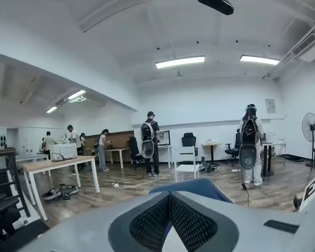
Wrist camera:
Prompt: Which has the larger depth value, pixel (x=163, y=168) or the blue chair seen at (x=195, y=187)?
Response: pixel (x=163, y=168)

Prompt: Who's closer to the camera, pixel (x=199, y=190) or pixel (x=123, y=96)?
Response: pixel (x=199, y=190)

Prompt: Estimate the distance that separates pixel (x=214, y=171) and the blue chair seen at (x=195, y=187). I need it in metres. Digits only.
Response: 2.57

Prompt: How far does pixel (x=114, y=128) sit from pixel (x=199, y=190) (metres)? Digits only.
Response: 4.39

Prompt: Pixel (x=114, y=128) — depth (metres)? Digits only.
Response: 4.27

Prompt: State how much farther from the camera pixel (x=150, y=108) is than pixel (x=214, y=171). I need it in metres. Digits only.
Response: 1.51

